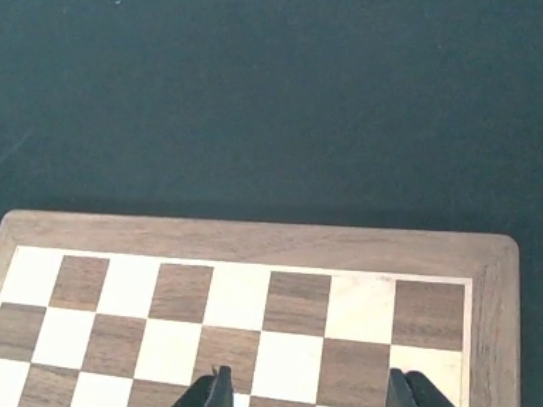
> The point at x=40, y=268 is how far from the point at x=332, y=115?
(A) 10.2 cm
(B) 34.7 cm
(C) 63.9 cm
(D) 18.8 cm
(D) 18.8 cm
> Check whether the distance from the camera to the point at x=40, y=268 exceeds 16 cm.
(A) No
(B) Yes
(B) Yes
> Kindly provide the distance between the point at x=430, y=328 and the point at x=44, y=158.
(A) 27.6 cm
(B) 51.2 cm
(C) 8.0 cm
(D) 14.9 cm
(A) 27.6 cm
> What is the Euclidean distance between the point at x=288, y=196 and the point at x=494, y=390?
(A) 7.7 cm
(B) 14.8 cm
(B) 14.8 cm
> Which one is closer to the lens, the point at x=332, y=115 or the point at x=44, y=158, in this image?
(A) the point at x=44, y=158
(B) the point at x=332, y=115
(B) the point at x=332, y=115
